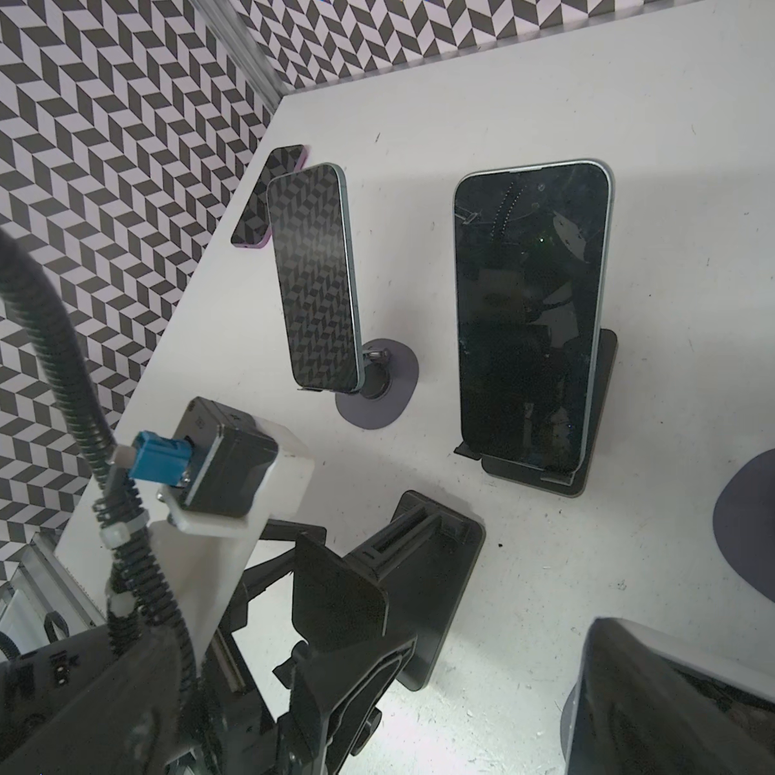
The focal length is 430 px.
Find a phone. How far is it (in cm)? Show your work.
Location: (529, 214)
Endpoints: (509, 460), (536, 167)
Apparent span = sqrt((536 - 509)^2 + (460 - 167)^2) = 294 px
Physical span ≈ 14.4 cm
Depth = focal length * physical span / apparent span = 430 * 14.4 / 294 = 21.1 cm
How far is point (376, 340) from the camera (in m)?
0.411
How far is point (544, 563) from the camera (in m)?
0.281
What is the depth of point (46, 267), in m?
0.539
